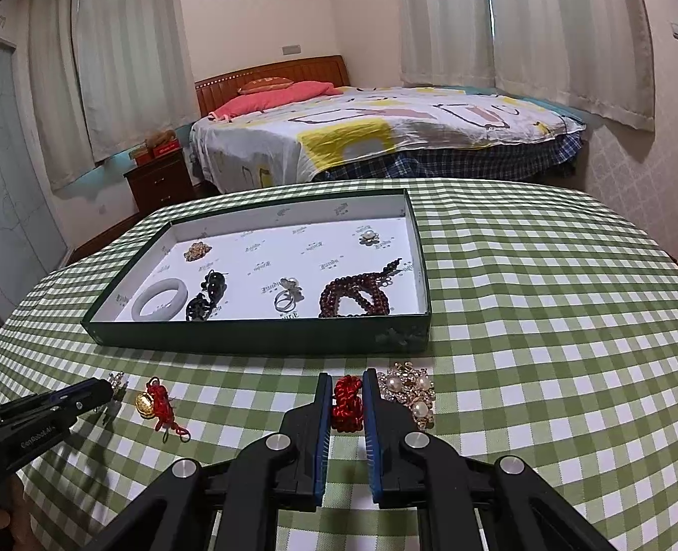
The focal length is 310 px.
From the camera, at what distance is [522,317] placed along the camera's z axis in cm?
20.7

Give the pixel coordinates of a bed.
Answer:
(382, 124)

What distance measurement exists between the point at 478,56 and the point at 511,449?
1.916 m

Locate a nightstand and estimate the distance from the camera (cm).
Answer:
[158, 178], 186.2 cm

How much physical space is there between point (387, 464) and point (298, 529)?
9.9cm

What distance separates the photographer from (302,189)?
1.781 ft

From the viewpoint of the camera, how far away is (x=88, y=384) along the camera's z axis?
0.164 m

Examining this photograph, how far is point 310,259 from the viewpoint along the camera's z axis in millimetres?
309

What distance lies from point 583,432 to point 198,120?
2636 millimetres

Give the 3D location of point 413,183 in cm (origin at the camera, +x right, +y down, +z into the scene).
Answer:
(12.4, -15.8, 49.8)

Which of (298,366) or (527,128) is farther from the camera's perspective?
(527,128)

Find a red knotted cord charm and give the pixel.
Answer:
(346, 405)

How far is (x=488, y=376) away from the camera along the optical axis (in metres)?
0.173

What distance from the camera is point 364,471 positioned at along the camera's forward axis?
138mm

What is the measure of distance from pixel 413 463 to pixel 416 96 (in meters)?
1.547

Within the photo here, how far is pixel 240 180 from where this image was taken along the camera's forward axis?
3.375ft

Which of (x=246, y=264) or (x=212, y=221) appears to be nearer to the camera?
(x=246, y=264)

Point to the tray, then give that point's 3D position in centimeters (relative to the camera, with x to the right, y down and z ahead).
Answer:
[252, 338], at (-6.0, 4.3, 20.5)

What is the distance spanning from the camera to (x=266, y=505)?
0.048 meters

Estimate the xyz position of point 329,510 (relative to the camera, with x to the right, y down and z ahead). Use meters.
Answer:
(-0.006, 0.117, 0.122)
